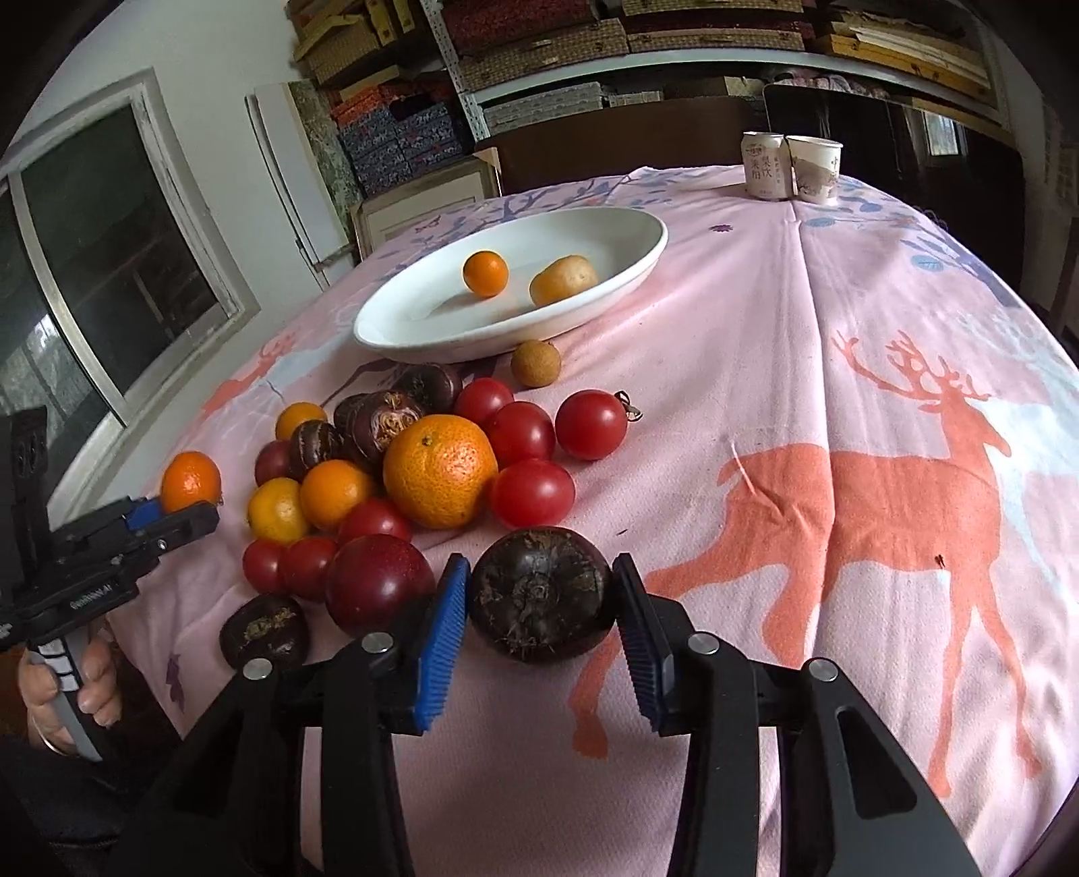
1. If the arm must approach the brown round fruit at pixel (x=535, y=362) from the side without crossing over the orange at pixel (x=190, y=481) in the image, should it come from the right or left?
right
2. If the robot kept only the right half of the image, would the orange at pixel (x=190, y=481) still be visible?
no
